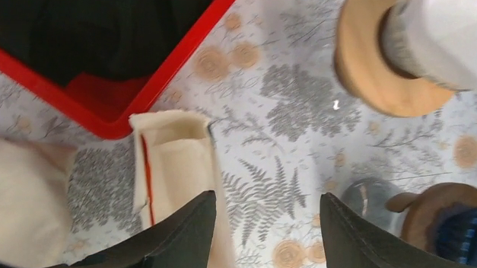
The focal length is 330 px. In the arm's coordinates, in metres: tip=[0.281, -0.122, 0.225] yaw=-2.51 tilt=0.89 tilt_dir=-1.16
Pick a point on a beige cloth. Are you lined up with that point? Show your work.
Beige cloth: pixel (173, 130)
Going straight down, the gripper lands at: (217, 171)
Gap right in the image ≈ -0.043 m
Gap up in the image ≈ 0.036 m
Image right, in the arm's axes = (cos(yaw), sin(yaw)) = (cos(-2.51), sin(-2.51)) = (-0.807, -0.590)
Image up, in the arm's axes = (-sin(yaw), cos(yaw)) = (0.590, -0.807)
Move = gap right × image right + gap up × image up = -0.043 × (-0.807, -0.590) + 0.036 × (0.590, -0.807) = (0.056, -0.004) m
Target = tip + move = (0.281, -0.122) + (0.056, -0.004) = (0.337, -0.126) m
Distance to move = √(0.056² + (-0.004)²) = 0.056 m
Lined up (within 0.02 m)? 0.056 ≥ 0.02, so no
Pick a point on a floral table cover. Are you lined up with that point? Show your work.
Floral table cover: pixel (303, 141)
Going straight down, the gripper lands at: (217, 171)
Gap right in the image ≈ 0.103 m
Gap up in the image ≈ 0.035 m
Image right, in the arm's axes = (cos(yaw), sin(yaw)) = (cos(-2.51), sin(-2.51)) = (-0.807, -0.590)
Image up, in the arm's axes = (-sin(yaw), cos(yaw)) = (0.590, -0.807)
Move = gap right × image right + gap up × image up = 0.103 × (-0.807, -0.590) + 0.035 × (0.590, -0.807) = (-0.062, -0.089) m
Target = tip + move = (0.281, -0.122) + (-0.062, -0.089) = (0.219, -0.211) m
Distance to move = √((-0.062)² + (-0.089)²) = 0.108 m
Lined up (within 0.02 m)? 0.108 ≥ 0.02, so no
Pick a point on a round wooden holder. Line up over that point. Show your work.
Round wooden holder: pixel (402, 96)
Going straight down, the gripper lands at: (217, 171)
Gap right in the image ≈ 0.130 m
Gap up in the image ≈ 0.066 m
Image right, in the arm's axes = (cos(yaw), sin(yaw)) = (cos(-2.51), sin(-2.51)) = (-0.807, -0.590)
Image up, in the arm's axes = (-sin(yaw), cos(yaw)) = (0.590, -0.807)
Move = gap right × image right + gap up × image up = 0.130 × (-0.807, -0.590) + 0.066 × (0.590, -0.807) = (-0.066, -0.130) m
Target = tip + move = (0.281, -0.122) + (-0.066, -0.130) = (0.215, -0.252) m
Distance to move = √((-0.066)² + (-0.130)²) = 0.146 m
Already lined up (within 0.02 m)? 0.146 ≥ 0.02, so no
